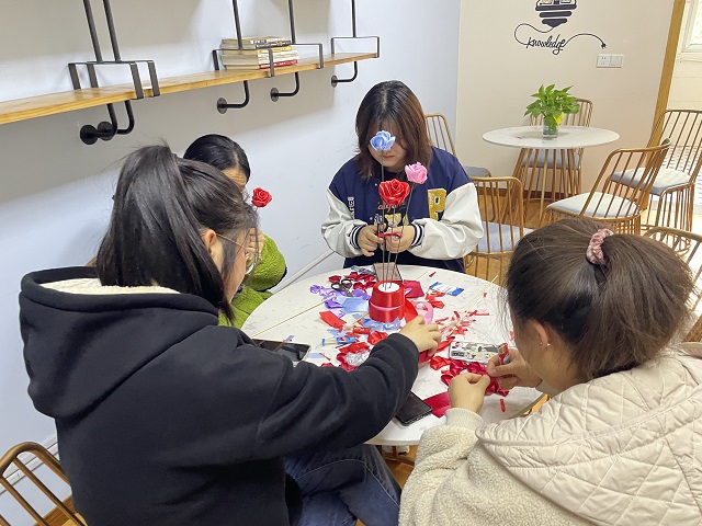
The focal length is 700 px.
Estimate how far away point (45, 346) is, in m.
1.054
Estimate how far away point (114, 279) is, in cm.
114.1
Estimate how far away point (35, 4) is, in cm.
164.5
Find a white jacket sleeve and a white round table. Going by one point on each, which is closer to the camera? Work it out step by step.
White jacket sleeve: pixel (451, 228), depth ~ 201.5 cm
White round table: pixel (313, 331), depth ~ 165.7 cm
Compare the depths: 165.7 < 201.5
Answer: white round table
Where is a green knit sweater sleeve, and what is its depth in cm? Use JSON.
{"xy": [258, 284], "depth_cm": 207.4}
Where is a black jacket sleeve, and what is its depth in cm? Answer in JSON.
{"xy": [338, 400], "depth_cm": 115.2}
